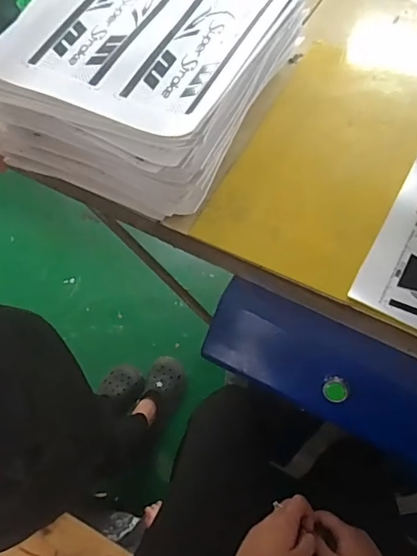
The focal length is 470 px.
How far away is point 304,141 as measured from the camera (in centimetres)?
61.5

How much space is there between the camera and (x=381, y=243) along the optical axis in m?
0.518

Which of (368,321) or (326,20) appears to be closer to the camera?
(368,321)

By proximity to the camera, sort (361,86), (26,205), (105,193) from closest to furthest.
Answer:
(105,193)
(361,86)
(26,205)

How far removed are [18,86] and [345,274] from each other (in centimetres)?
38.9

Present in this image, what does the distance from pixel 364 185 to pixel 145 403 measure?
994 millimetres

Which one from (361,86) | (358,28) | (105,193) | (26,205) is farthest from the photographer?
(26,205)

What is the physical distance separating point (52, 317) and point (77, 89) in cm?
124.8

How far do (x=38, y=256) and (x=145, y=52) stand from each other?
1.372 metres

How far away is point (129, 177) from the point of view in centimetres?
53.2

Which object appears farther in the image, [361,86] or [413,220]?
[361,86]

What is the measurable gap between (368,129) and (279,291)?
26.5 centimetres

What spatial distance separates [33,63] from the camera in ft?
1.645

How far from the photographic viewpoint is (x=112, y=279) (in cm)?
164.0

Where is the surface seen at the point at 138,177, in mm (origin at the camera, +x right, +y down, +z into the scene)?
(-77, -109, 522)

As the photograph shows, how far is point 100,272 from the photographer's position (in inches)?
65.27

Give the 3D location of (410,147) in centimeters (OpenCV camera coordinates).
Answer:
(25.0, -16.1, 60.0)

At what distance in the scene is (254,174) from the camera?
57.5cm

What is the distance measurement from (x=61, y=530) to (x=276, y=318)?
0.406 m

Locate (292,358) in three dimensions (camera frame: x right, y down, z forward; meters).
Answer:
(0.093, 0.090, 0.524)

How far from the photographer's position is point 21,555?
1.968 ft

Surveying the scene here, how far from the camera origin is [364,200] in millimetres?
557
